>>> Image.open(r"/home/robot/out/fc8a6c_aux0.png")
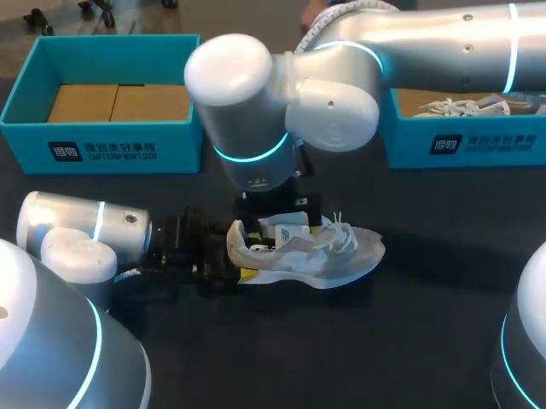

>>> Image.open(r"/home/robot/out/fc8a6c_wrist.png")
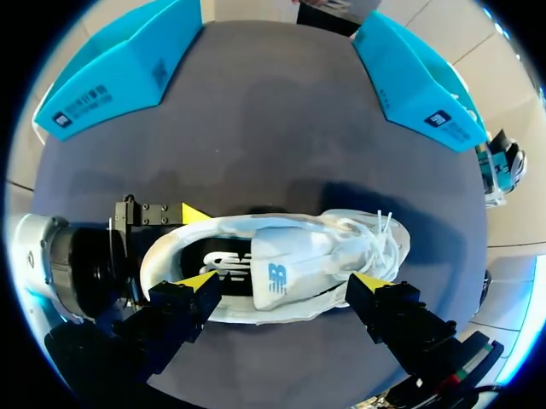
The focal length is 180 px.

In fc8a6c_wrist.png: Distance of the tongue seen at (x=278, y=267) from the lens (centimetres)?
12.2 cm
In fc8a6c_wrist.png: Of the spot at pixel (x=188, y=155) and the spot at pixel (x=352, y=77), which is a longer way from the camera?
the spot at pixel (x=352, y=77)
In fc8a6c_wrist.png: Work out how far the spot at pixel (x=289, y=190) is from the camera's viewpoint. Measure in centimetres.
22.5 cm
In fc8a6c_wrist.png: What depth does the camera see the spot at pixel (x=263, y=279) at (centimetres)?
11.8 cm
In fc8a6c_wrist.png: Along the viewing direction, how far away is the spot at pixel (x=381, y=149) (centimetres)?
26.4 cm
